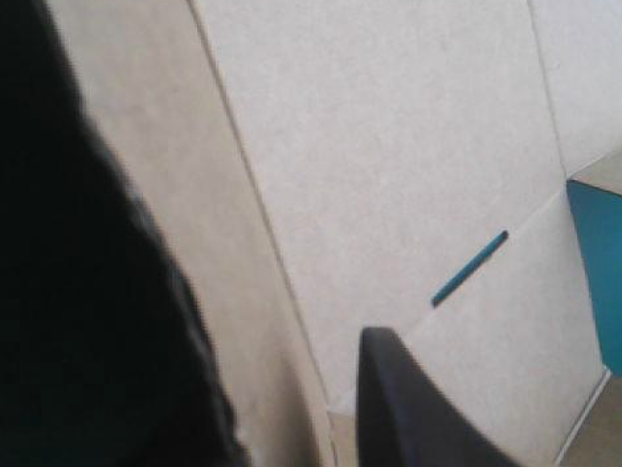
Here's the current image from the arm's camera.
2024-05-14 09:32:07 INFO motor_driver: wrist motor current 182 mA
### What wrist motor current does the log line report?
The log line reports a wrist motor current of 182 mA.

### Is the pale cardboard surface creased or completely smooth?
Creased

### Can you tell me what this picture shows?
It shows a close view of pale, creased cardboard with a small teal slot or strip on it, a teal surface at the right edge, and dark, blurry shapes at the left and bottom.

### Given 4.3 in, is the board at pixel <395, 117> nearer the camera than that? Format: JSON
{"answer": false}

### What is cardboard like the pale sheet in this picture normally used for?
It is normally used for making boxes and packaging.

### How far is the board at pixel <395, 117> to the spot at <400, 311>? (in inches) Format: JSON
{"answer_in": 2.6}

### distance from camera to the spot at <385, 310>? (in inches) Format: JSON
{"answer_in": 8.7}

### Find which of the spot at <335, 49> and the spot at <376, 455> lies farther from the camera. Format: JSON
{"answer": "spot at <335, 49>"}

